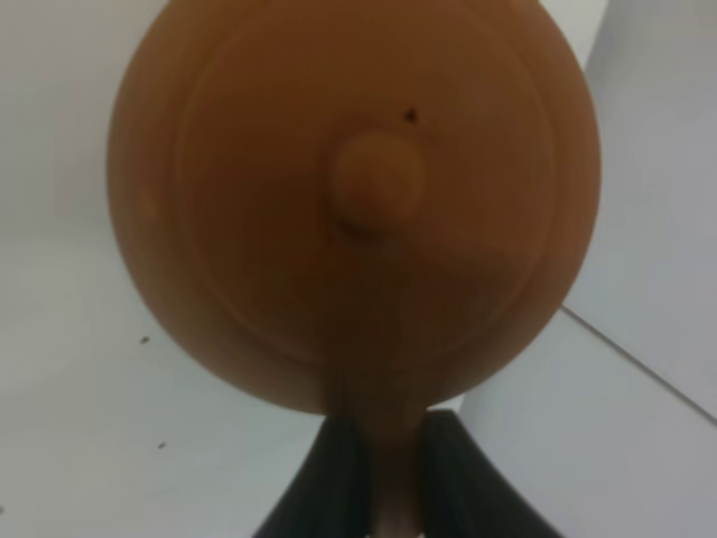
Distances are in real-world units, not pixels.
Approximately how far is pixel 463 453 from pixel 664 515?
0.33 meters

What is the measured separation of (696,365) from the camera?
33.6 centimetres

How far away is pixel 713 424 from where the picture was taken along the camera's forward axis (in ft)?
1.13

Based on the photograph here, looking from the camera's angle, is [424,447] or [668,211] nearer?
[424,447]

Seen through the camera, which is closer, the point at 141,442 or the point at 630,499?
the point at 141,442

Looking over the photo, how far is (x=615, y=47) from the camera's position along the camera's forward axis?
0.32m

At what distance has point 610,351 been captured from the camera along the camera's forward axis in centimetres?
36.3

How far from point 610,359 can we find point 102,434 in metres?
0.26

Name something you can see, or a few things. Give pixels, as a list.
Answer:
- brown teapot (353, 202)

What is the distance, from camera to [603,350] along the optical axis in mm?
366

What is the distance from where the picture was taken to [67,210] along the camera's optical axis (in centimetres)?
19.2

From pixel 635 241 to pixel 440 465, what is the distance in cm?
27.5

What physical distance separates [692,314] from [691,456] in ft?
0.27

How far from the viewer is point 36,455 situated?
0.772 ft

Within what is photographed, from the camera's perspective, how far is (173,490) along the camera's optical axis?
29.7 centimetres

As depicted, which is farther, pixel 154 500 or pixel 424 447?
pixel 154 500

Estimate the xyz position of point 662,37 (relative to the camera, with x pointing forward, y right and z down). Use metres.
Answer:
(0.303, 0.136, -0.105)

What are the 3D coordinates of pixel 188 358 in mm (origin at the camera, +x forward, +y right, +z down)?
(257, -63, 32)
